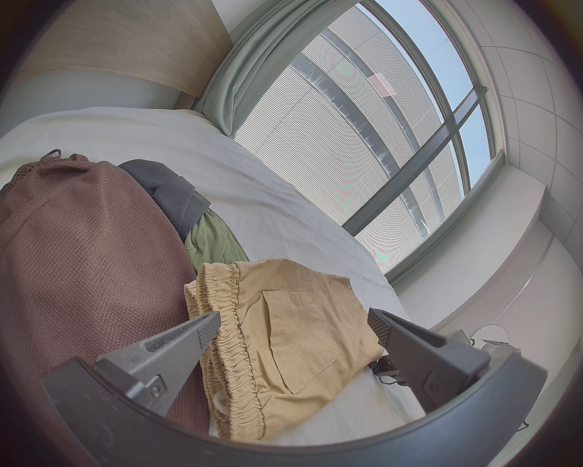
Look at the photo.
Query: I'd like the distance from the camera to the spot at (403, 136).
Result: 107 cm
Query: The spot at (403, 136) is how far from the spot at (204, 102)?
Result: 155 cm
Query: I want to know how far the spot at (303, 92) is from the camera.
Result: 83 cm
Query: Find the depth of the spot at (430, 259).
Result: 158 cm
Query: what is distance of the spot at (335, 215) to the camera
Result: 147 cm
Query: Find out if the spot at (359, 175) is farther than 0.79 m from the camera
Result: Yes
